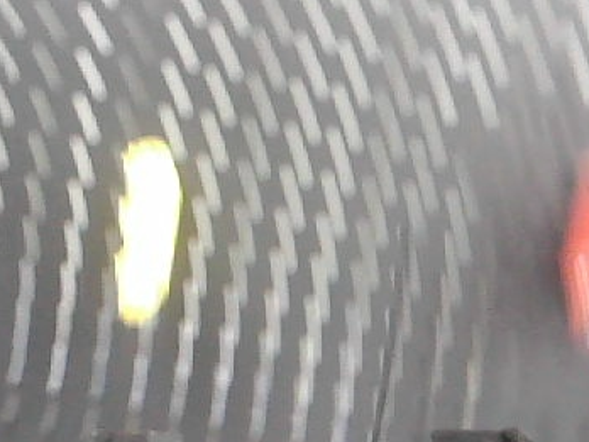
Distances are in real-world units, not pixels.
Prompt: From the point at (539,222), how far is the point at (99,51)?
Response: 16.9 cm.

Prompt: What's the z-distance of the point at (207,390) from the camera?
Response: 31.3 cm.

Prompt: Quick one: depth of the point at (539,222)?
Response: 30.4 cm.

Prompt: What distance is the point at (4,420) from the camera at?
Response: 31.6 cm.

